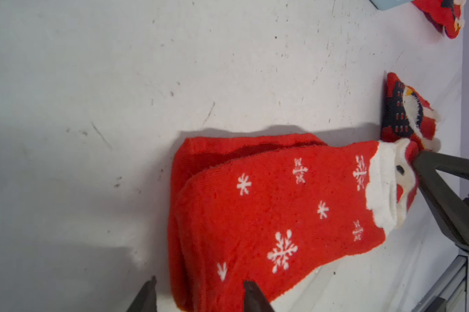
how far to strafe and how far to raise or lower to aim at the snowflake sock near x=298, y=205
Answer in inches. Answer: 2.2 inches right, 0.3 inches up
Does the TCP fall short of the snowflake sock near x=298, y=205 after 1 inch along its heading? Answer: yes
